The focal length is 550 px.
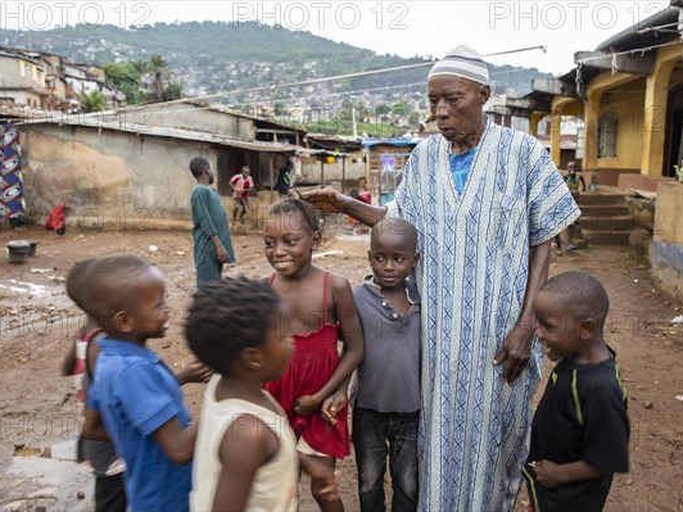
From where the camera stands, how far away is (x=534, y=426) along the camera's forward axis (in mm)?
1664

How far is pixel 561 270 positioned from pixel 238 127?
14.4m

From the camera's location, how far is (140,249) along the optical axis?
34.6 ft

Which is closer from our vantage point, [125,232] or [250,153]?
[125,232]

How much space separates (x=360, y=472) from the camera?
195 cm

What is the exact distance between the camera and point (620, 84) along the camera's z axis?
11358 millimetres

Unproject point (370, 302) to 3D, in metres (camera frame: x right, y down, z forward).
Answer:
(0.10, 0.16, 1.88)

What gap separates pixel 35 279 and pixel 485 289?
310 inches

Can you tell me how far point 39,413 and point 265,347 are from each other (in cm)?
314

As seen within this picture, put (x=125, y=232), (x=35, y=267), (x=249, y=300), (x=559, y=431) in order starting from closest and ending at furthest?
(x=249, y=300), (x=559, y=431), (x=35, y=267), (x=125, y=232)

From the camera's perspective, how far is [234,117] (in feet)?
64.9

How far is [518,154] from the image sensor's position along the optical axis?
74.6 inches

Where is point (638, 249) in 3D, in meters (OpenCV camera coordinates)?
(4.96, -0.11, 9.06)

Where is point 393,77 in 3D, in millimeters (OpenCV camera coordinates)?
(5206, -17817, 54959)

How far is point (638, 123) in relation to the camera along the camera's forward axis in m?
12.6

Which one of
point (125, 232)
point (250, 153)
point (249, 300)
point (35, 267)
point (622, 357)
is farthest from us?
point (250, 153)

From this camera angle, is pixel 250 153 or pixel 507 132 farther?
pixel 250 153

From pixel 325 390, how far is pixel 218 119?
1935 centimetres

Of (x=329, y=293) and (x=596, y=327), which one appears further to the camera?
(x=329, y=293)

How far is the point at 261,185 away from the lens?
1782cm

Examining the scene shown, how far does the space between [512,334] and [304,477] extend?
154 cm

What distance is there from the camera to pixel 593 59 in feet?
32.6

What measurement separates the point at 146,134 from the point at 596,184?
10324 mm
